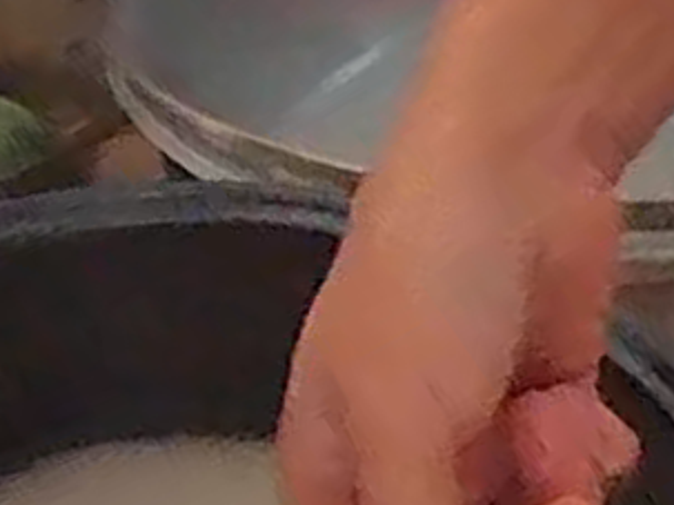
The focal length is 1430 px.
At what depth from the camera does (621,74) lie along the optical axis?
0.29 metres

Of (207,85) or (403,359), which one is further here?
(207,85)

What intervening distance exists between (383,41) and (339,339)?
0.920 feet

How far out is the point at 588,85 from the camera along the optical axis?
0.28m

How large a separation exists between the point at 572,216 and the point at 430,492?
0.06 m

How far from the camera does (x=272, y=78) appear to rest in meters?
0.53

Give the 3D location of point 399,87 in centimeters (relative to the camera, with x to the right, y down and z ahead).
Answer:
(2.4, -6.3, 54.9)

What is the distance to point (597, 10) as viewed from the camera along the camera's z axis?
0.28m

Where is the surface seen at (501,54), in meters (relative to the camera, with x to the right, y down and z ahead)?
(0.032, -0.039, 0.281)

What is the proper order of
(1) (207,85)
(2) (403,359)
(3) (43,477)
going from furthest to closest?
(1) (207,85) → (3) (43,477) → (2) (403,359)

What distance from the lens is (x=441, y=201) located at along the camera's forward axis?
10.75 inches

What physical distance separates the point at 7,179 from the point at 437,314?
0.30 meters

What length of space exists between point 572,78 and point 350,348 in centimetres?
6.8

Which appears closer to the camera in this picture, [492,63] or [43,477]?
[492,63]

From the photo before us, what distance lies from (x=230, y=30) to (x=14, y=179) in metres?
0.10

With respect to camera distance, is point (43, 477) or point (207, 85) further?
point (207, 85)

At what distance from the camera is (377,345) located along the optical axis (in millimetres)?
275

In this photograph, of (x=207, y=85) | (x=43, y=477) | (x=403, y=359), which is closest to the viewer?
(x=403, y=359)

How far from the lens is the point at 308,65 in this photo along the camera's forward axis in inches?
21.03

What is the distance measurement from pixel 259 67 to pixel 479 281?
26.8 cm

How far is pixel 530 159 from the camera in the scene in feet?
0.92

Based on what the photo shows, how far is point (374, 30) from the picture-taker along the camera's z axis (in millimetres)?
544

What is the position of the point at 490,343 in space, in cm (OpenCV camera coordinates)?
(2.9, 1.7, 27.6)
